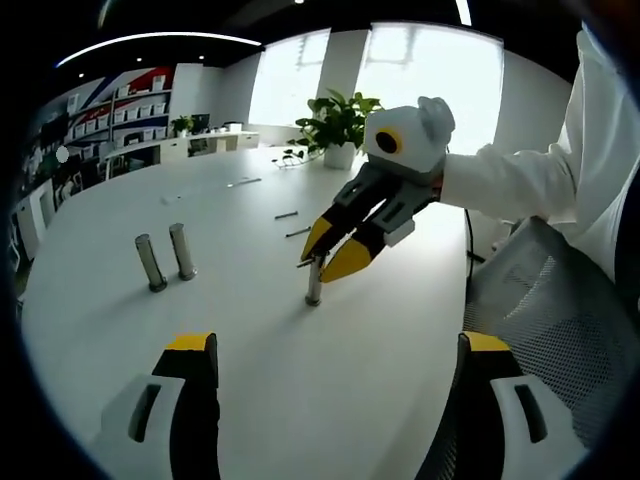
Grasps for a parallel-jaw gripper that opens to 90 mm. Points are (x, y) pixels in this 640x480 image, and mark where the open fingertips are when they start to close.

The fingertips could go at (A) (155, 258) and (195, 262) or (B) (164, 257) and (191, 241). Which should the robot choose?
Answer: B

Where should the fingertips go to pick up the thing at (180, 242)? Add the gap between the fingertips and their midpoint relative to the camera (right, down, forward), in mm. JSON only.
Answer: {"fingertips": [[165, 255], [196, 246]], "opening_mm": 41, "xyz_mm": [-173, 7, 197]}

